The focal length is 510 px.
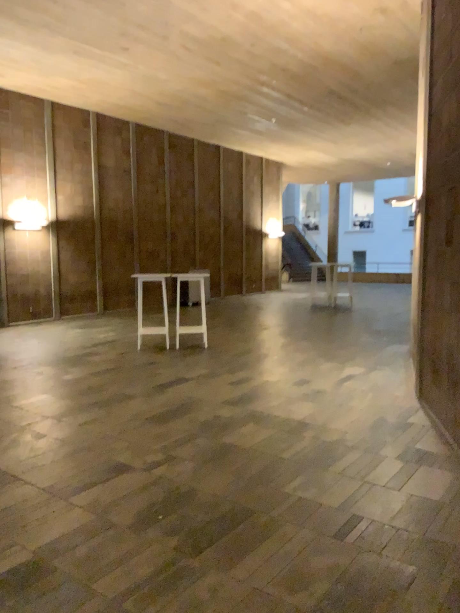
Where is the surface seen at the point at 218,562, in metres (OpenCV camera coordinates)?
(-0.06, 1.29, 2.57)

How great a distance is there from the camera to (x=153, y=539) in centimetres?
278

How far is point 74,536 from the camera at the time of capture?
2.80 meters

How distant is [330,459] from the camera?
378 cm

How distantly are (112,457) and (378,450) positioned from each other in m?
2.02

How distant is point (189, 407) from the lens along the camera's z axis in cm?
498

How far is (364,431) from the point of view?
432 cm

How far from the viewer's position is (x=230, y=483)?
3.41 metres

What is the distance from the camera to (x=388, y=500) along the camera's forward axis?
10.4 ft

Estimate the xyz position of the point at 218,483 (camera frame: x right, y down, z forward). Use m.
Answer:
(-0.09, 1.19, 3.41)

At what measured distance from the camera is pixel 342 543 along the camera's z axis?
2727 millimetres

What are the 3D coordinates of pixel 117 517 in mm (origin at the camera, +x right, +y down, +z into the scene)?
(-662, 1239, 2994)

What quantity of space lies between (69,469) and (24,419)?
4.26ft

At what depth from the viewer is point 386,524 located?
9.55ft
